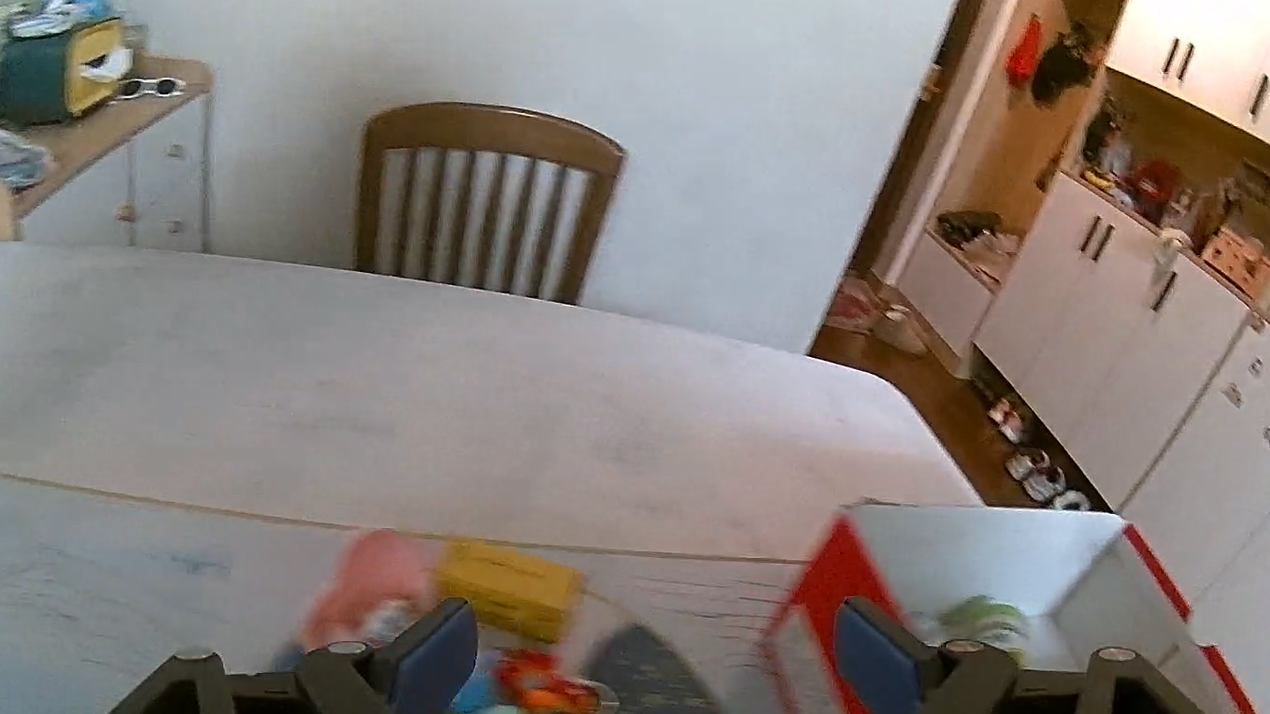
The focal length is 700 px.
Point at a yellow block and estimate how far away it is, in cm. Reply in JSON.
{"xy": [516, 592], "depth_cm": 35.1}
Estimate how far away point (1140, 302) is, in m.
1.829
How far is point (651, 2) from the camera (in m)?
1.025
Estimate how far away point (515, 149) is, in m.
1.122
